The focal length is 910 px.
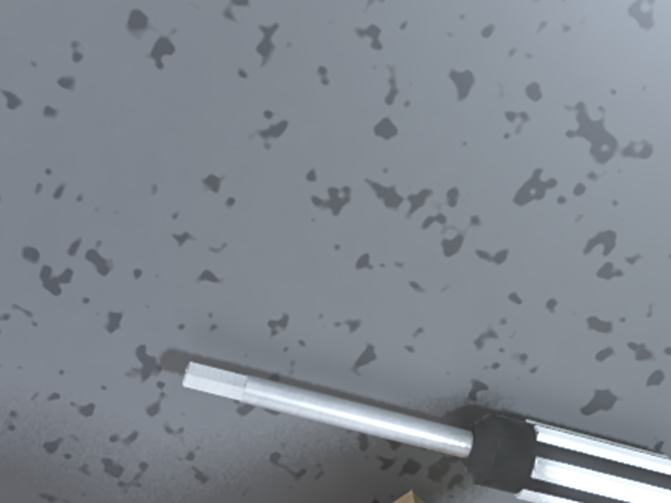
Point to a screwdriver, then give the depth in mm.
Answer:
(501, 453), 149 mm

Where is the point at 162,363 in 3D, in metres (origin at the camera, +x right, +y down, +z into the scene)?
(-0.030, 0.019, 0.155)

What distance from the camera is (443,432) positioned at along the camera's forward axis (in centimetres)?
15.2

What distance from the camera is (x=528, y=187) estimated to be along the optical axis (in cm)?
14.4

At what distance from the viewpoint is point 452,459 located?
0.164 meters

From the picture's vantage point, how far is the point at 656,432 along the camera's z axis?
164mm

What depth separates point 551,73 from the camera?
137mm

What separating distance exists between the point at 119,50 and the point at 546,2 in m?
0.063

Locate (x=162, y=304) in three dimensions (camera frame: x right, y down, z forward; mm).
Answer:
(-29, 9, 150)

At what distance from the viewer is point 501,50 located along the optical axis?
13.6 centimetres

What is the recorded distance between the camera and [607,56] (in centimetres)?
13.7

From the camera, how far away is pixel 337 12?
0.133 metres
